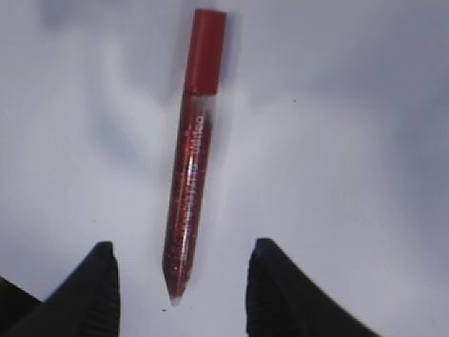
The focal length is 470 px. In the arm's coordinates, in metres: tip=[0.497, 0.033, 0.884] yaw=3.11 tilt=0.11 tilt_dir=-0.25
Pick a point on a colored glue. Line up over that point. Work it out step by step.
Colored glue: at (192, 164)
Spot straight below the gripper: (197, 142)
Offset right in the image ~ -0.002 m
Offset up in the image ~ -0.010 m
Image right, in the arm's axes = (cos(yaw), sin(yaw)) = (cos(3.11), sin(3.11)) = (-1.000, 0.032)
Image up, in the arm's axes = (-sin(yaw), cos(yaw)) = (-0.032, -1.000)
Move = offset right * image right + offset up * image up = -0.002 * (-1.000, 0.032) + (-0.010) * (-0.032, -1.000) = (0.002, 0.010) m
Target = tip + move = (0.497, 0.033) + (0.002, 0.010) = (0.499, 0.043) m
Length of the move = sqrt(0.002**2 + 0.010**2) = 0.010 m
Lined up to begin with (within 0.02 m)? 0.010 < 0.02, so yes
